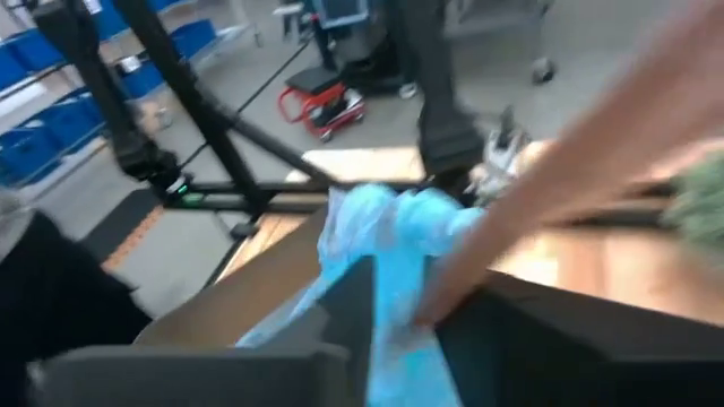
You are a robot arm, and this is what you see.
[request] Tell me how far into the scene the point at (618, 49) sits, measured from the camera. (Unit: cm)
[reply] 211.5 cm.
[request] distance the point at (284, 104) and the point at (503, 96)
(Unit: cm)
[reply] 146.7 cm.
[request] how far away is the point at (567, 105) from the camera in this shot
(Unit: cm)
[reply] 188.2 cm.
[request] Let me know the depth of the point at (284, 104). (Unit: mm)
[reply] 2607 mm.
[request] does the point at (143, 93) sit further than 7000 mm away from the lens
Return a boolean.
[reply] False
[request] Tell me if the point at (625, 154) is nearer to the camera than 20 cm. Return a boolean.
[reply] True
